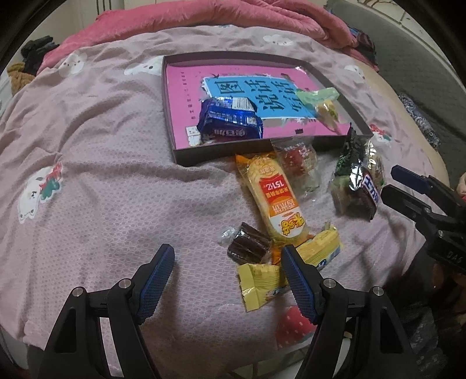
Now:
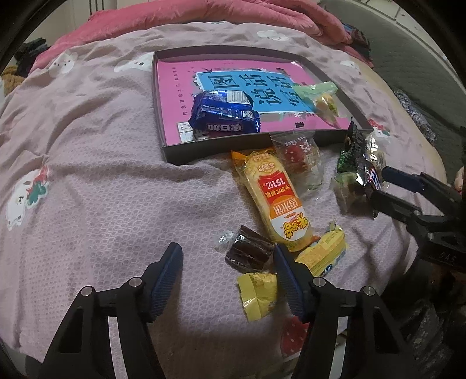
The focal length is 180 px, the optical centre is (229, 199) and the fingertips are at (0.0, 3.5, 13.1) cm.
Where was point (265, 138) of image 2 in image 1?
[266, 144]
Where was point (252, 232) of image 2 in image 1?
[252, 229]
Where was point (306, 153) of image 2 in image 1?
[304, 158]
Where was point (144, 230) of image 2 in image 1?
[154, 225]
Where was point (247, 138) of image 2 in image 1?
[250, 143]
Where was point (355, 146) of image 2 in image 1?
[353, 151]
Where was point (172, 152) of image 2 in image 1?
[181, 155]
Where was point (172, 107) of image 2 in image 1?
[181, 111]
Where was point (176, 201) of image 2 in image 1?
[184, 199]
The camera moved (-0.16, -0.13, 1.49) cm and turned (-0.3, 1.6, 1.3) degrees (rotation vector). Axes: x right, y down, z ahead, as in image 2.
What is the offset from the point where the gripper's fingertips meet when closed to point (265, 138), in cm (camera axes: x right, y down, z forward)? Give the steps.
Same point in image 1: (266, 144)
Lens distortion: small
Without the rotation = (266, 144) rotated by (0.3, -1.6, -1.3) degrees = (260, 142)
Shift in x = 260 - 265 = -5 px, too small to triangulate
Estimated depth ~ 14.7 cm
Right of the camera ~ 3.1 cm
Down from the camera ~ -5.2 cm
Offset = (right, down, depth) - fingertips = (3.1, -5.2, 14.7) - (0.0, 3.5, 13.1) = (3.1, -8.7, 1.6) cm
Would the fingertips close on that exact spot? no
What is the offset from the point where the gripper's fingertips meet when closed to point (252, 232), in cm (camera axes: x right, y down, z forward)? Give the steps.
Same point in image 1: (252, 229)
Lens distortion: small
Without the rotation = (252, 229) rotated by (0.3, -1.6, -1.3) degrees = (248, 227)
Shift in y = 227 - 232 = -5 px, too small to triangulate
Estimated depth ~ 12.6 cm
Right of the camera = (x - centre x) * depth / focal length = (252 - 229) * 12.6 / 180 = 1.6 cm
Down from the camera = (y - centre y) * depth / focal length = (232 - 199) * 12.6 / 180 = 2.3 cm
Offset = (right, down, depth) - fingertips = (1.6, 2.3, 12.6) - (0.0, 3.5, 13.1) = (1.6, -1.2, -0.5) cm
Would the fingertips close on that exact spot? maybe
